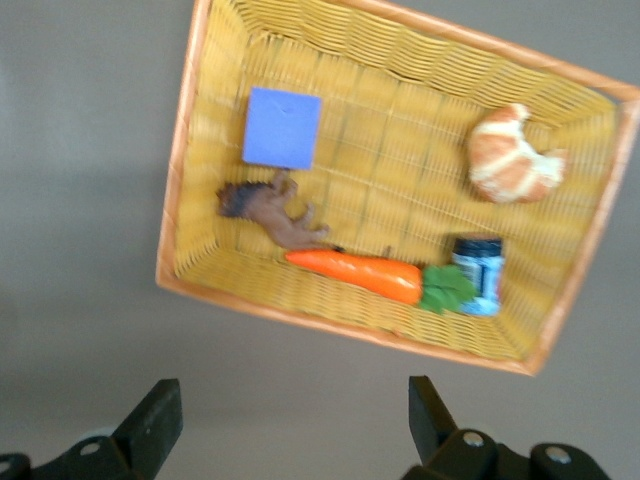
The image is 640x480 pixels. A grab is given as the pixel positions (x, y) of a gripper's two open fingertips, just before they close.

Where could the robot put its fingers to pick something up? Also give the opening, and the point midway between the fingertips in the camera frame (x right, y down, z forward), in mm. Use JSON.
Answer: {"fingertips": [[237, 123], [325, 139]], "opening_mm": 82, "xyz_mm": [-37, -102, 358]}

